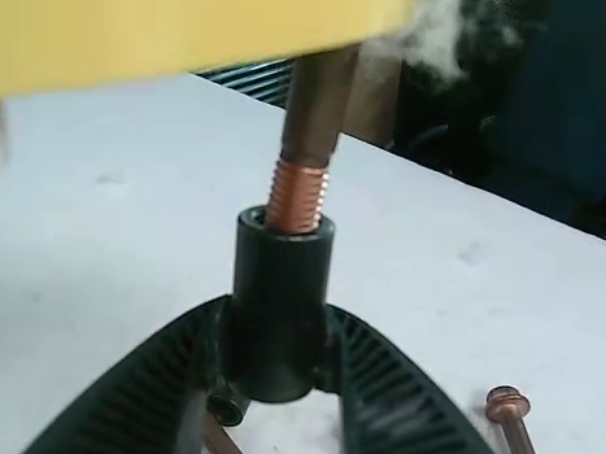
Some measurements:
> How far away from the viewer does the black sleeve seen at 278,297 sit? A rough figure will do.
0.11 meters
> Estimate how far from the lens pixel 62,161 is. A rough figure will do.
0.41 meters
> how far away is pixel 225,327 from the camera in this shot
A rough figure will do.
0.12 meters
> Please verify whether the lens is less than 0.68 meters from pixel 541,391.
yep
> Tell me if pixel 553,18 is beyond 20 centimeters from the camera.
yep
